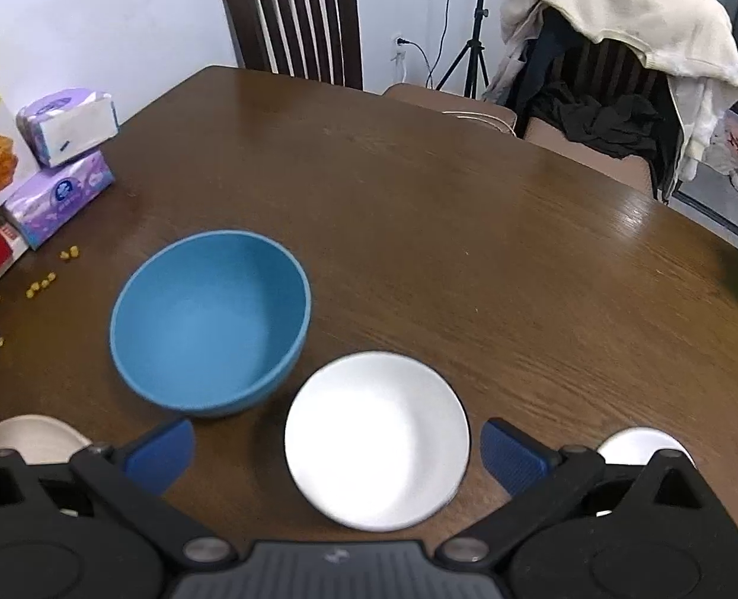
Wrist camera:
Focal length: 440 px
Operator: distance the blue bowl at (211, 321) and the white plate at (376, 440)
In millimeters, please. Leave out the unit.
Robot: 173
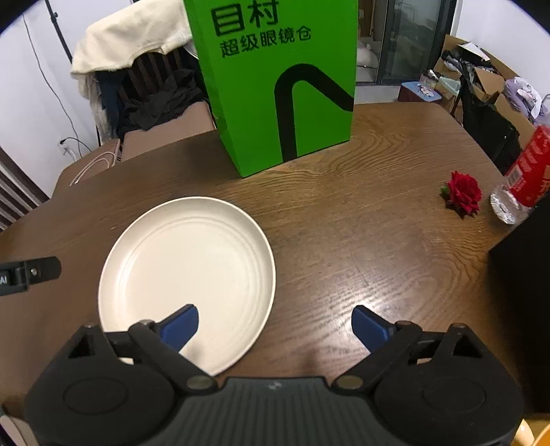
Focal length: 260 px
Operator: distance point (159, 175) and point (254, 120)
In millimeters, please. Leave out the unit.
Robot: 175
